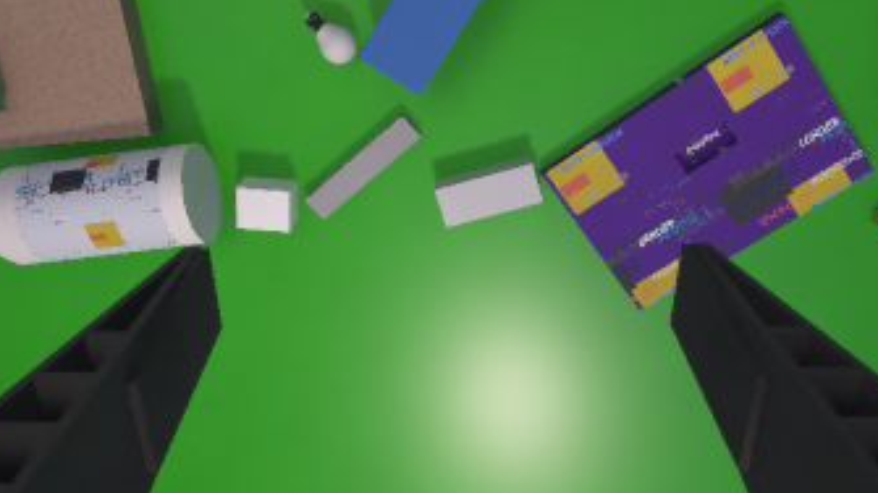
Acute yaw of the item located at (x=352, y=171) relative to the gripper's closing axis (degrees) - 41 deg
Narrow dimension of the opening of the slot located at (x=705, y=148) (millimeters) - 18 millimetres
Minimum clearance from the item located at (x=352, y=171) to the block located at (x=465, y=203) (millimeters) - 32 millimetres
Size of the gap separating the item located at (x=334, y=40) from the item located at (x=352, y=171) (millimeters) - 50 millimetres
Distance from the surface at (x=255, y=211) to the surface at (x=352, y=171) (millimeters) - 71 millimetres
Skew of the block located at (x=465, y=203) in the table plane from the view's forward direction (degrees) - 70 deg
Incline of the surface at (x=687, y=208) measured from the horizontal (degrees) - 0 deg
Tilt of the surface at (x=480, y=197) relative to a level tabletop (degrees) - 0 deg
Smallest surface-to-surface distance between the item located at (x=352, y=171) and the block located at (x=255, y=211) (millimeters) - 7 millimetres
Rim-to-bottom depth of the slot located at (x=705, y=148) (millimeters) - 9 millimetres
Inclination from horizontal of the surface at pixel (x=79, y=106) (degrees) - 0 deg
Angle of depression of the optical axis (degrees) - 66 deg
